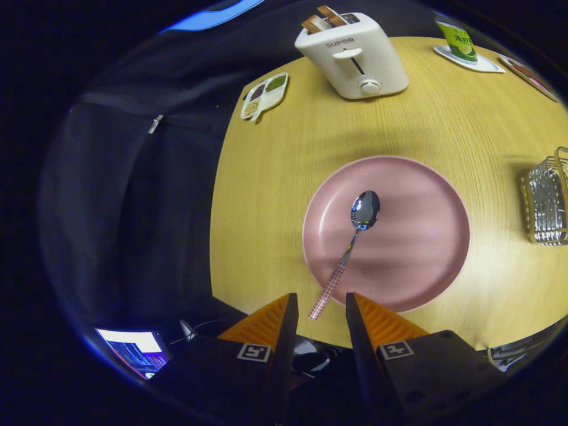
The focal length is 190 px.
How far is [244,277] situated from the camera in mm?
382

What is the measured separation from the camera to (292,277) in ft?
0.973

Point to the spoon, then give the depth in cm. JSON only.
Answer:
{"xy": [352, 242], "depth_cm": 23.1}

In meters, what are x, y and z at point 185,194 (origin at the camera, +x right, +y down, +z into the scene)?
(-0.463, -0.101, 0.820)

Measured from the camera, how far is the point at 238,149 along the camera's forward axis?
1.551ft

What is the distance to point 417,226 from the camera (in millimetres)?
183

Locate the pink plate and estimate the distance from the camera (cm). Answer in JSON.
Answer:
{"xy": [412, 236], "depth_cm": 18.6}

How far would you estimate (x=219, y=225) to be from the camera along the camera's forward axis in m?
0.470

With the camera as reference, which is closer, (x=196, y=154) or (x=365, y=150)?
(x=365, y=150)

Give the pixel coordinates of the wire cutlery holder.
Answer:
[560, 198]

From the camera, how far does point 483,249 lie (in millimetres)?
124

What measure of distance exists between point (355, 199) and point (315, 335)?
252mm

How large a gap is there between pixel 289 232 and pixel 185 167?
0.751 metres

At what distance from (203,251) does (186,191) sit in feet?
1.042

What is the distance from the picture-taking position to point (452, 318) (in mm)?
126

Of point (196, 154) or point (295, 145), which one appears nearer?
point (295, 145)

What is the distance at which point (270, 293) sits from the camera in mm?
327

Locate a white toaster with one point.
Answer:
[352, 59]

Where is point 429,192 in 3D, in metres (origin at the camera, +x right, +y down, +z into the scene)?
(0.164, -0.030, 0.176)

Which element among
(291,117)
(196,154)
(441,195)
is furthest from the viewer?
(196,154)

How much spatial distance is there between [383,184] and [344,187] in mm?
53
